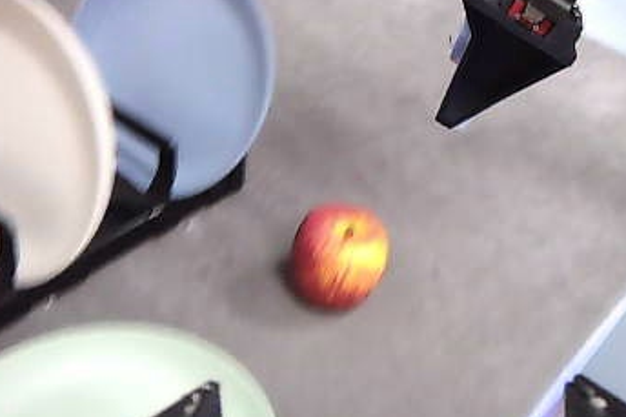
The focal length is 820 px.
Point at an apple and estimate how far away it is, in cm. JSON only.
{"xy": [339, 243], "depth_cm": 59.3}
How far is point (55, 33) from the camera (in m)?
0.506
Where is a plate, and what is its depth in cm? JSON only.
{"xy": [173, 28], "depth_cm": 66.4}
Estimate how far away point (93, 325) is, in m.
0.570
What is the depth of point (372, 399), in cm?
56.7
